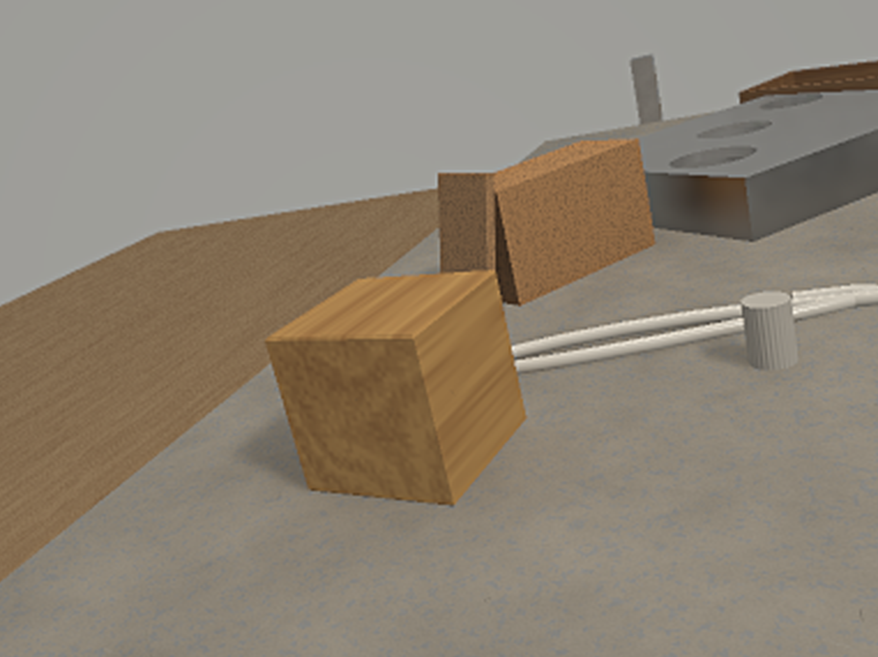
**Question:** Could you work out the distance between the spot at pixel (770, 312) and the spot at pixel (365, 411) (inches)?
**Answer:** 6.2

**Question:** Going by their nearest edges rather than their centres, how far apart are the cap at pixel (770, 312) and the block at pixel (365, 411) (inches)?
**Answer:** 3.5

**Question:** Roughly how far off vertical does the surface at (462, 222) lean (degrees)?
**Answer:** 13

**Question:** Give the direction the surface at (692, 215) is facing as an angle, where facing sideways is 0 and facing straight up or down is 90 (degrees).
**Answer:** 0

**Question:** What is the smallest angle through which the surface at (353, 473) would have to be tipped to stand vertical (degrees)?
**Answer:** 0

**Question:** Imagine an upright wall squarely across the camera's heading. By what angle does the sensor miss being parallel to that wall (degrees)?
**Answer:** 19

